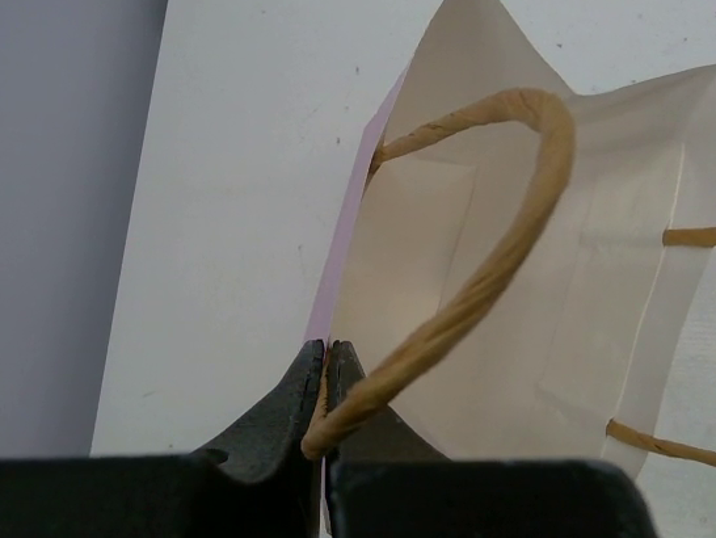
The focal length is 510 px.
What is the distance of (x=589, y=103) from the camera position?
0.343 meters

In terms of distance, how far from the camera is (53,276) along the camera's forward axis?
0.429m

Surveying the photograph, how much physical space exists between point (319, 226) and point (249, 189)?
0.076 meters

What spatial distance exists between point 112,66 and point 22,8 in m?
0.091

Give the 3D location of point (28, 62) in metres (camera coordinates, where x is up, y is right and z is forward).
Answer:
(0.168, -0.269, 0.411)

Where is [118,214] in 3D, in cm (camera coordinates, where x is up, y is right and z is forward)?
(5.2, -22.7, 48.3)

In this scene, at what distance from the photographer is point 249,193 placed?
1.388 feet

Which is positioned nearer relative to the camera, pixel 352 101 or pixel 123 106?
pixel 352 101

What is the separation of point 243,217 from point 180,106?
0.141 m

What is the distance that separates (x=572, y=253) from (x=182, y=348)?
0.303 meters

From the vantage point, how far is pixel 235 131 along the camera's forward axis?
17.44 inches

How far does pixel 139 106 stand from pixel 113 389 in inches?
10.82

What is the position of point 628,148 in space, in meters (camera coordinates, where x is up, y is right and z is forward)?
(0.082, 0.185, 0.344)

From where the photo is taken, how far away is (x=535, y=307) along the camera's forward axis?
1.101 feet

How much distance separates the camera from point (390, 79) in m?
0.398

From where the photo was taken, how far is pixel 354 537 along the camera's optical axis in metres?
0.031

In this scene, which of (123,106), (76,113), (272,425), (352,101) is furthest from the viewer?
(123,106)

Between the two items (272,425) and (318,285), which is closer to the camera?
(272,425)

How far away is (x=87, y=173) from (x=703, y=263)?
48.8cm

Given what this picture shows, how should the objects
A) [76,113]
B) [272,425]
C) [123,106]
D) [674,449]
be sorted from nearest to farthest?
[272,425] → [674,449] → [76,113] → [123,106]

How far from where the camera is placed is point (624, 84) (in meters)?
0.333

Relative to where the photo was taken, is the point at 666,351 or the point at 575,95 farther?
the point at 575,95

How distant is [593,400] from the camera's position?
314 millimetres
